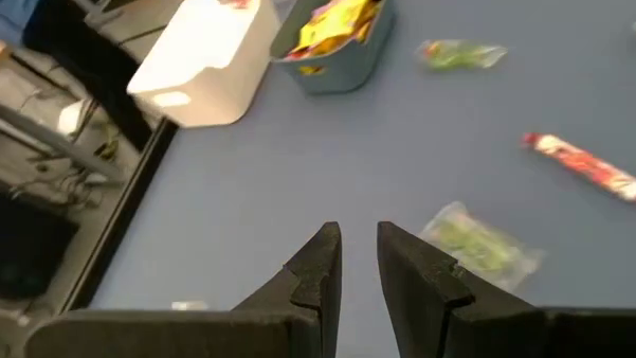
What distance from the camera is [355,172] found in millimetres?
302

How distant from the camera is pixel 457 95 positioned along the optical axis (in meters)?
0.293

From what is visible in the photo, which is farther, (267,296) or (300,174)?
(300,174)

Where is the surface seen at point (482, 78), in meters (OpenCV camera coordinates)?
(0.140, -0.085, 0.290)

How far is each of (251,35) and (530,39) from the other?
0.299 metres

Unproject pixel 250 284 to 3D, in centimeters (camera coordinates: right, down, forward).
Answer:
(-5.7, 8.9, 29.1)

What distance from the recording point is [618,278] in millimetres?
181

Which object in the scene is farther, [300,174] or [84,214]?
[84,214]

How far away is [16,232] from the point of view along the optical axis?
1.890 metres

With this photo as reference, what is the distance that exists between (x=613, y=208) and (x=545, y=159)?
49 millimetres

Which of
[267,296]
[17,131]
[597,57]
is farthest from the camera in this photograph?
[17,131]

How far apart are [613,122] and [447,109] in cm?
11.2

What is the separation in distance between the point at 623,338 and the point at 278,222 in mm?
286

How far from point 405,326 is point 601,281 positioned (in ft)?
0.572

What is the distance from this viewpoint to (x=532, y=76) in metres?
0.268

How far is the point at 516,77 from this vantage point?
27.5 centimetres

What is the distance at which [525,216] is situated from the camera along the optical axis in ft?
0.717

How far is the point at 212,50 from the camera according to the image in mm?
524

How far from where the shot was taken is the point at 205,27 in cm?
51.4

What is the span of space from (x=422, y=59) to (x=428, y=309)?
306 mm

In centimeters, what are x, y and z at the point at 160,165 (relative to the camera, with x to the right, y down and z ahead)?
(-20.7, -1.7, 45.2)

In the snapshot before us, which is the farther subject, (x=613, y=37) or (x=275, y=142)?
(x=275, y=142)

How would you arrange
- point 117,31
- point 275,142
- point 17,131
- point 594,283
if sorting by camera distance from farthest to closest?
point 117,31, point 17,131, point 275,142, point 594,283
